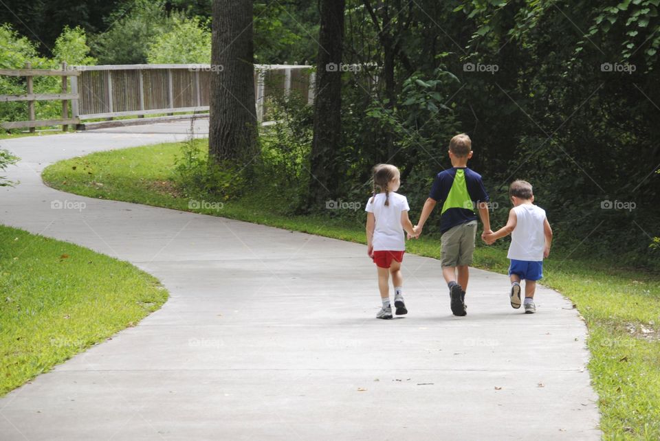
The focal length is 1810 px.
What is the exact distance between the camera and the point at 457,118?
30797mm

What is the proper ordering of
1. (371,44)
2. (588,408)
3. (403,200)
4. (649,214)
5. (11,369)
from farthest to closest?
(371,44), (649,214), (403,200), (11,369), (588,408)

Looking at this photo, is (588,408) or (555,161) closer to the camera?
(588,408)

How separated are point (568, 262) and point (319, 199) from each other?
7267mm

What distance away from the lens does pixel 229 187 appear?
113 feet

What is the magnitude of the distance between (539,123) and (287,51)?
26.2 metres

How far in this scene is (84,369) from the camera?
1159 cm

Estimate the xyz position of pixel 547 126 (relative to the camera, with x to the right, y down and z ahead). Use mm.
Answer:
(3694, -1605, 30672)

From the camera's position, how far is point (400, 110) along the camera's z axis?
100 ft

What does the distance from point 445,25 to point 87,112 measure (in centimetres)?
2889

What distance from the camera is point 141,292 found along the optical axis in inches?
680

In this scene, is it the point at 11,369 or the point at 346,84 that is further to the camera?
the point at 346,84

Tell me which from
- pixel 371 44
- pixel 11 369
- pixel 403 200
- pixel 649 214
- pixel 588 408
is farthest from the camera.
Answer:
pixel 371 44

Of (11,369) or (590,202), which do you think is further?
(590,202)

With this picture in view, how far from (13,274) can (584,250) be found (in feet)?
35.0

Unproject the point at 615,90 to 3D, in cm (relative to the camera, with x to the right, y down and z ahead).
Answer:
(456, -208, 2881)

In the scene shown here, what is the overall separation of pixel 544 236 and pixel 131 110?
1865 inches

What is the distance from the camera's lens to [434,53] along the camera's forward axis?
31234 mm

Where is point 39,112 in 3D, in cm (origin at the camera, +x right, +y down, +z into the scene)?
(-934, -348, 5812)

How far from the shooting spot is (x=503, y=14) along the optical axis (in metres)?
26.0

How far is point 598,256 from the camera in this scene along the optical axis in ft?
85.7

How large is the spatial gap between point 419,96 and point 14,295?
1248 cm

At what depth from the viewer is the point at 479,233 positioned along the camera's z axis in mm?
28281
